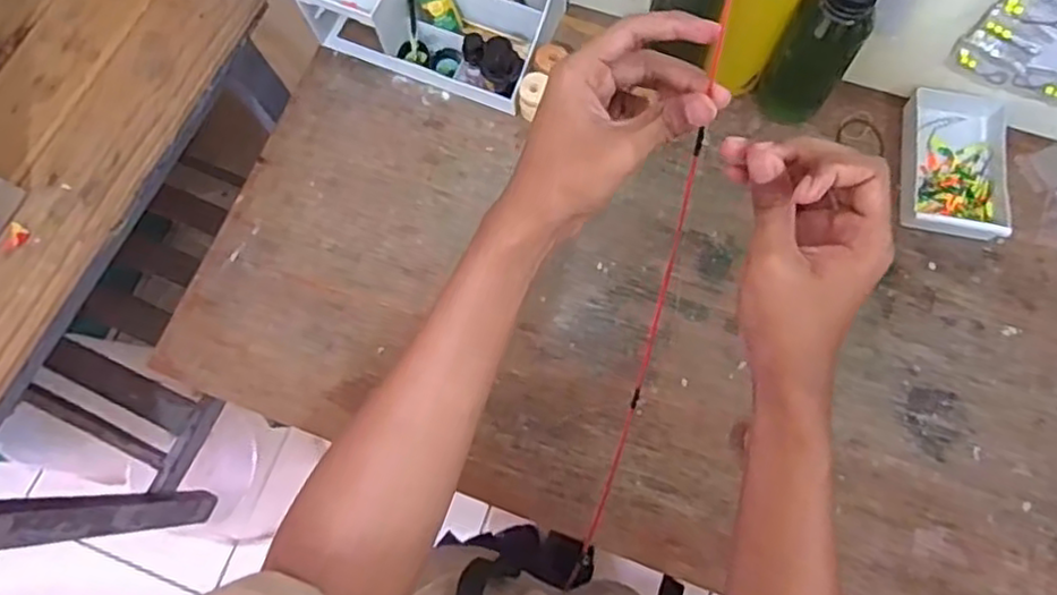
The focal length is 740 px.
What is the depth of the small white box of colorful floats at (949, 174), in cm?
70.7
